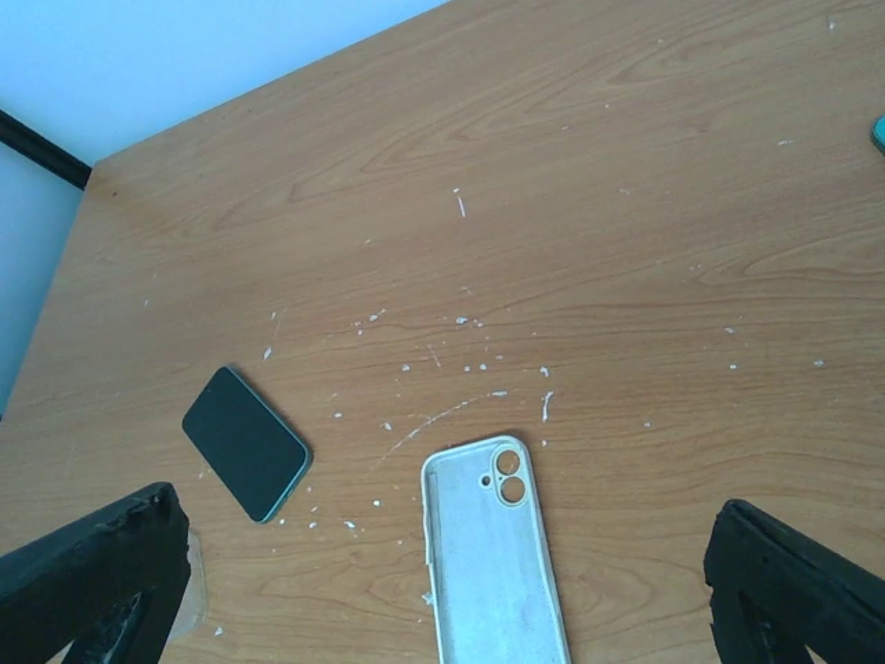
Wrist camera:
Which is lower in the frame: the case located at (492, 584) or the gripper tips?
In the frame, the case located at (492, 584) appears lower than the gripper tips.

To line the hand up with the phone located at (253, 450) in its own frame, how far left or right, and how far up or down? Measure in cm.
It's 16.1 cm left and 22.2 cm down.

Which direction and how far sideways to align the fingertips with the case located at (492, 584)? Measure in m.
0.027 m right or so.

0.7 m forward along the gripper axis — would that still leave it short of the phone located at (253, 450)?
No.

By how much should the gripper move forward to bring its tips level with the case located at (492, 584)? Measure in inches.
5.8 in ahead.

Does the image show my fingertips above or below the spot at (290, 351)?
The fingertips appear below the spot at (290, 351) in the image.

